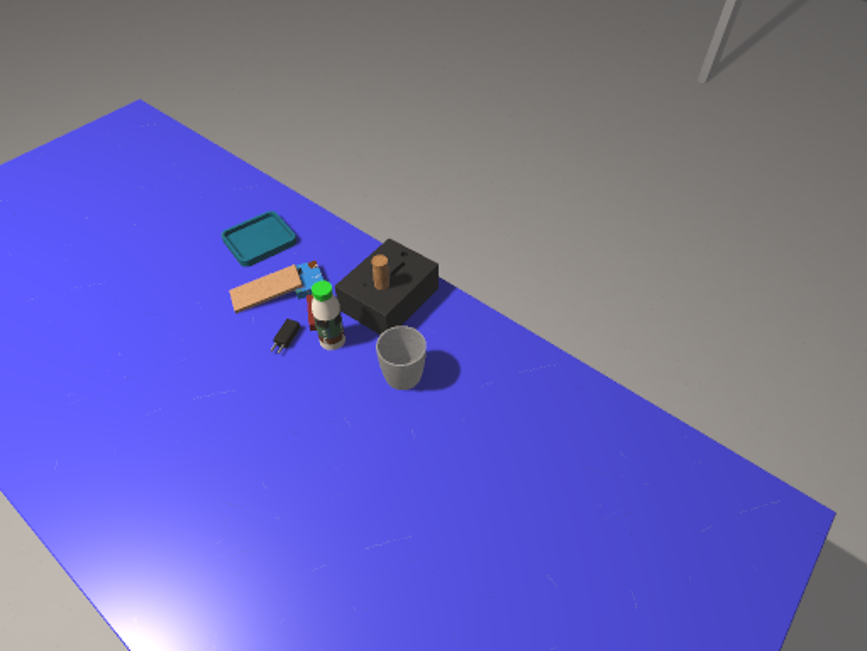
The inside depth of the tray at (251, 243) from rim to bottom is 10 mm.
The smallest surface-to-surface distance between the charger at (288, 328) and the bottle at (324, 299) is 38 mm.
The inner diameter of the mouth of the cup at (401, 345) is 69 mm.
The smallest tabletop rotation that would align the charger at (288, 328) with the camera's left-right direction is 70°.
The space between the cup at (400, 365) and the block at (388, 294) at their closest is 38 mm.
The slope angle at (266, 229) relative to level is 1°.
